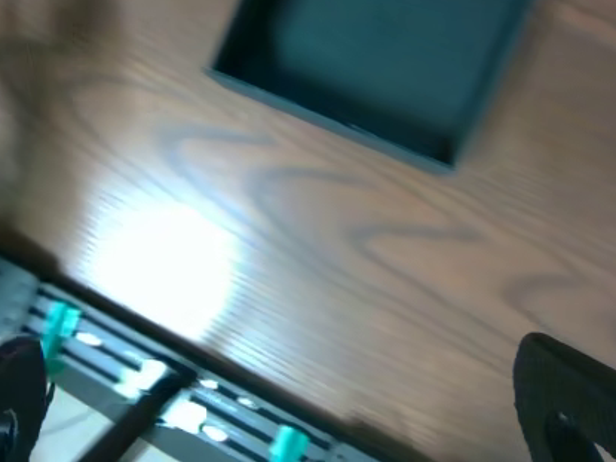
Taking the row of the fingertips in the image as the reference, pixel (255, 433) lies below it.
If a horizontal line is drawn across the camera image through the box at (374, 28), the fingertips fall below it.
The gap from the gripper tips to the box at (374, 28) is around 15 in.
